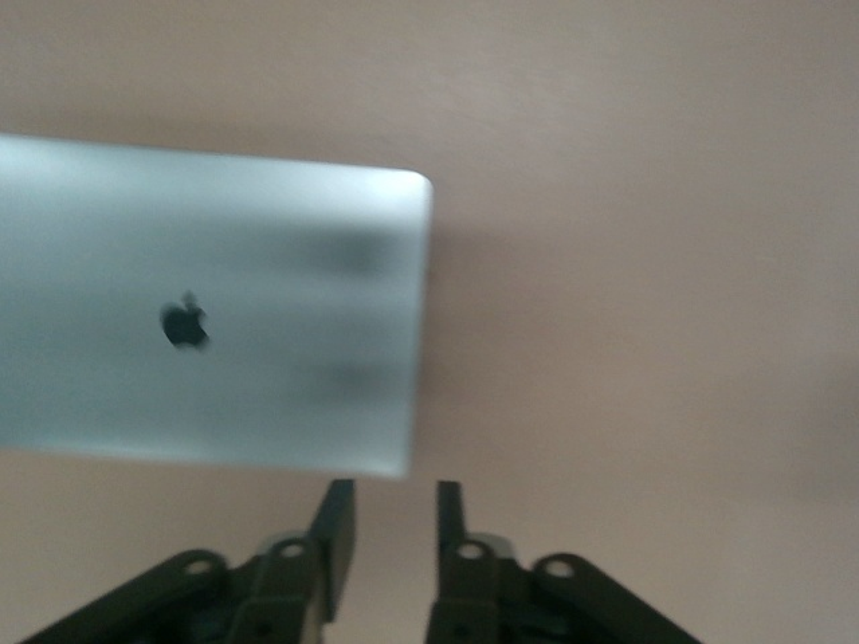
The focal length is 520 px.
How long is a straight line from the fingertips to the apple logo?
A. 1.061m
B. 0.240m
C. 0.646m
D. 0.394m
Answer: B
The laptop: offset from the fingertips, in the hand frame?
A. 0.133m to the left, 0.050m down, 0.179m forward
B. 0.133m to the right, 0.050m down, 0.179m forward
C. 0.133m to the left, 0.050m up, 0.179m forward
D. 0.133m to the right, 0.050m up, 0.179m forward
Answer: C
